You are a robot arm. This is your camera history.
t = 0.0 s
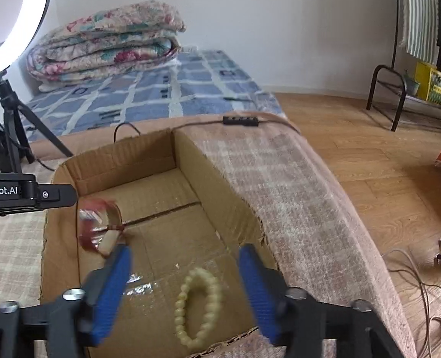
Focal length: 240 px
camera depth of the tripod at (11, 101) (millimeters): 242
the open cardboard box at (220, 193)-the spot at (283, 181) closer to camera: open cardboard box at (220, 193)
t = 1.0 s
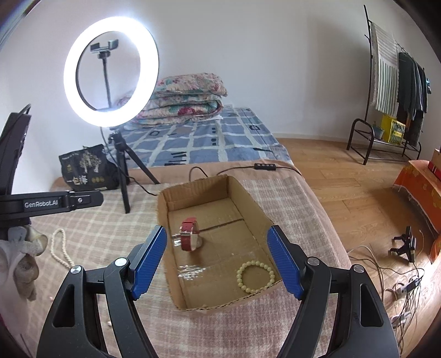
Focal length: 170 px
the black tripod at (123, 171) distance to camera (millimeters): 373
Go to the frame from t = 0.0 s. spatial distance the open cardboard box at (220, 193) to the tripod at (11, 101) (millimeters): 346
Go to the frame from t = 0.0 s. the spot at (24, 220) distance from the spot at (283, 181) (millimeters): 371
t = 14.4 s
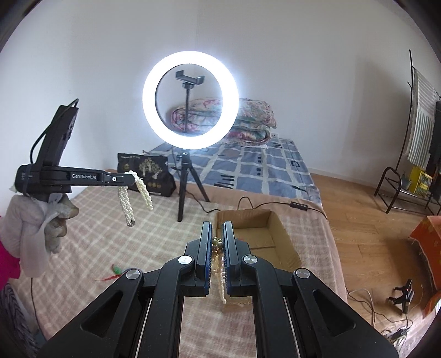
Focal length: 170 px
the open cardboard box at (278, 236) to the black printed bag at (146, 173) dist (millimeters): 483
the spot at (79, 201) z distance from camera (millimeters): 508
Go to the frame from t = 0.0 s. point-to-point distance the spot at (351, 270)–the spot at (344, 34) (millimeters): 1783
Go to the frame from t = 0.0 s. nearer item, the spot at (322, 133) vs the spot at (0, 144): spot at (0, 144)
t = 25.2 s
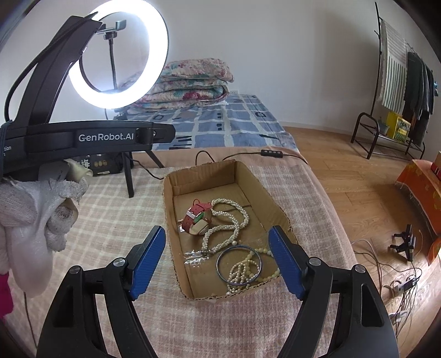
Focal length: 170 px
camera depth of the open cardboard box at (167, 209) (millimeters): 282
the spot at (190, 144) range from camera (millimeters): 605
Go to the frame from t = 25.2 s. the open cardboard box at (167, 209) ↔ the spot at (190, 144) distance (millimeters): 375
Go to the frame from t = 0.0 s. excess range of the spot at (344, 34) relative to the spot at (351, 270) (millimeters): 1108
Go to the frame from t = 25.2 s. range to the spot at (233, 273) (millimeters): 228
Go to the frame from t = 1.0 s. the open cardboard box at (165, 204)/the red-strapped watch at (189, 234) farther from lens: open cardboard box
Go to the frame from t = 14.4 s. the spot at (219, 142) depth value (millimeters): 1201
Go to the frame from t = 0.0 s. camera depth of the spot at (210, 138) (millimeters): 401
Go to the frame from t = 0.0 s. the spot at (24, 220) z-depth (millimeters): 243
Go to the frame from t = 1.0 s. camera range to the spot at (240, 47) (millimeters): 1105
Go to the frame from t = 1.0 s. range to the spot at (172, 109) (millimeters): 1004
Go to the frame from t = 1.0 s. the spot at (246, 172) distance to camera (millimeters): 500
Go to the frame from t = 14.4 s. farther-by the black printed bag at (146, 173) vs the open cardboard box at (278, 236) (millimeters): 168
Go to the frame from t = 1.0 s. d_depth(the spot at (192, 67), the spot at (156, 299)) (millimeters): 1014
